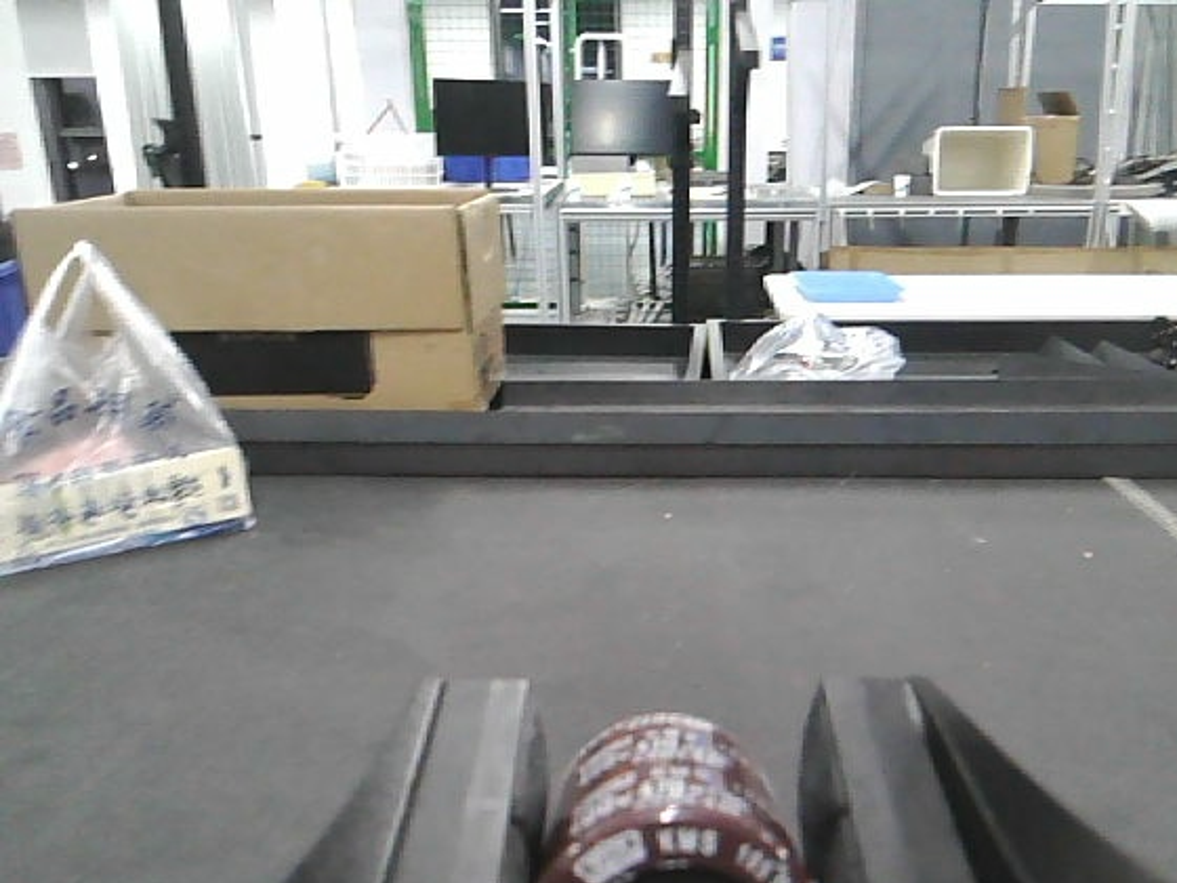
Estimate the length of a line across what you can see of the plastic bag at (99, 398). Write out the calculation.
Real size ≈ 26.6 cm
Opposite edges: (71, 253), (128, 548)
Size in pixels = √((128 − 71)² + (548 − 253)²) = 300 px
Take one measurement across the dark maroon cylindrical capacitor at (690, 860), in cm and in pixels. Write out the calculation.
Real size ≈ 2.3 cm
Opposite edges: (547, 860), (801, 860)
Size in pixels = 801 − 547 = 254 px
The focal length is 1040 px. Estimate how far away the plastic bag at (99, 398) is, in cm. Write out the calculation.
Distance from the camera = focal length × real size ÷ size in pixels = 1040 × 26.6 ÷ 300 = 92.2 cm
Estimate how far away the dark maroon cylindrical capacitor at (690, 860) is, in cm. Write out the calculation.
Distance from the camera = focal length × real size ÷ size in pixels = 1040 × 2.3 ÷ 254 = 9.4 cm
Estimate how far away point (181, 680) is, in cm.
72.4
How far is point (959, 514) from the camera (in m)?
0.993
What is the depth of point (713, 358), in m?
1.698
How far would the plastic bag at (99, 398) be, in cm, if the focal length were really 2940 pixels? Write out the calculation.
Distance from the camera = focal length × real size ÷ size in pixels = 2940 × 26.6 ÷ 300 = 260.7 cm
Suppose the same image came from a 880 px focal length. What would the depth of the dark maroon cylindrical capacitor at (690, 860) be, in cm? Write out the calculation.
Distance from the camera = focal length × real size ÷ size in pixels = 880 × 2.3 ÷ 254 = 8.0 cm
